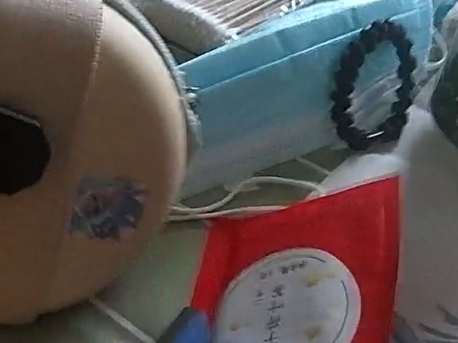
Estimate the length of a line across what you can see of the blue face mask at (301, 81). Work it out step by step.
Physical size: about 5.4 cm
Edges: (276, 19), (327, 144)
Size in pixels = sqrt((327 - 276)^2 + (144 - 19)^2) = 135 px
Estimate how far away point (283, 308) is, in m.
0.138
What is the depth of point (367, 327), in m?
0.128
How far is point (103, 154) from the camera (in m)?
0.140
